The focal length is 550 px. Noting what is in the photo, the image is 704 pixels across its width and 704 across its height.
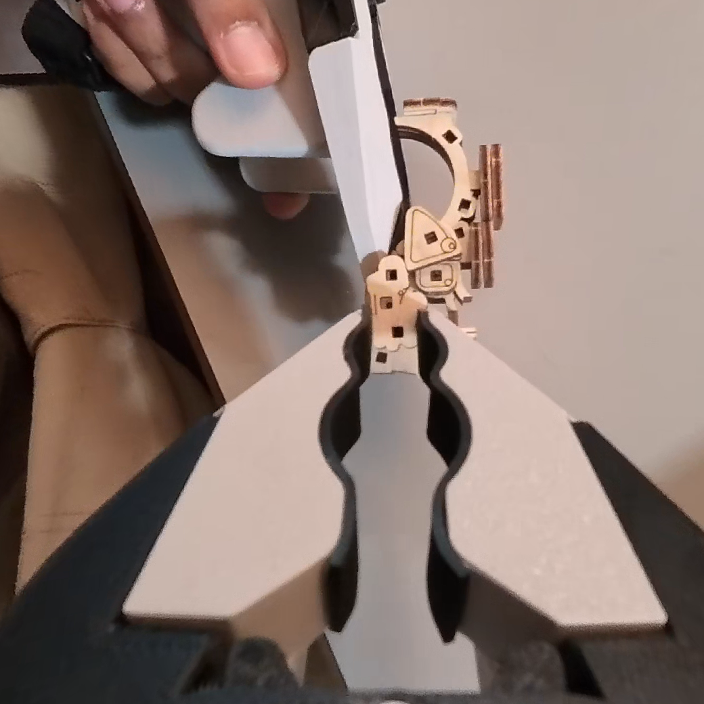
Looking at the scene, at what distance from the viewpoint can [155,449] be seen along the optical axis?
240 millimetres

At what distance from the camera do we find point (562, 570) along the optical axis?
6.6 centimetres

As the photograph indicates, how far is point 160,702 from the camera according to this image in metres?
0.06

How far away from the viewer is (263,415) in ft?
0.32

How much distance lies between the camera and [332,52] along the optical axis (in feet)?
0.49

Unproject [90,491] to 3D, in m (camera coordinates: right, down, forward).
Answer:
(-0.103, 0.056, 0.226)

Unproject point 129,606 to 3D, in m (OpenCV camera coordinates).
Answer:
(-0.026, 0.030, 0.066)

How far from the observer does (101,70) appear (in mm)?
205

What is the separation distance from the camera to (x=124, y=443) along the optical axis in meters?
0.24

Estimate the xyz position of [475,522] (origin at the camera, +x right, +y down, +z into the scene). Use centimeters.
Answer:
(1.7, 2.4, 7.4)

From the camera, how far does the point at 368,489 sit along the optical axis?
0.611 ft

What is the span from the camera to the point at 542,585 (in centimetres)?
6.5
